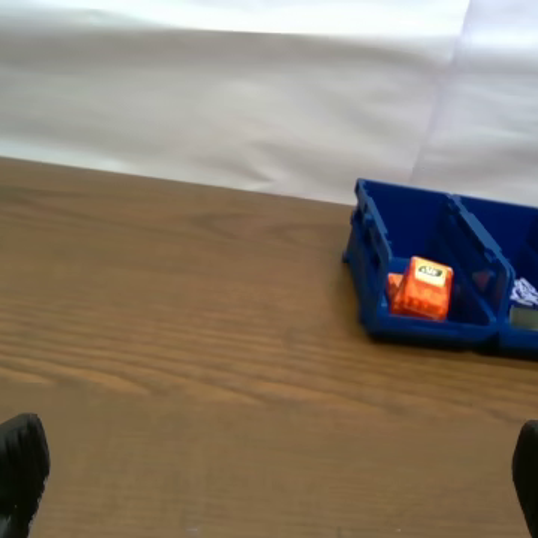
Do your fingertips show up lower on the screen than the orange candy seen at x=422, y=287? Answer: Yes.
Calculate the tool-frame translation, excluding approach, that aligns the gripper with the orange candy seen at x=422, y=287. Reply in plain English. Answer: Move 10.5 centimetres right and 11.5 centimetres down.
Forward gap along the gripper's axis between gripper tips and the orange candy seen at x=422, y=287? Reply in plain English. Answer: Approx. 28.3 centimetres.
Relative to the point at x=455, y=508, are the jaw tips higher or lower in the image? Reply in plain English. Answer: In the image, the jaw tips appear higher than the point at x=455, y=508.
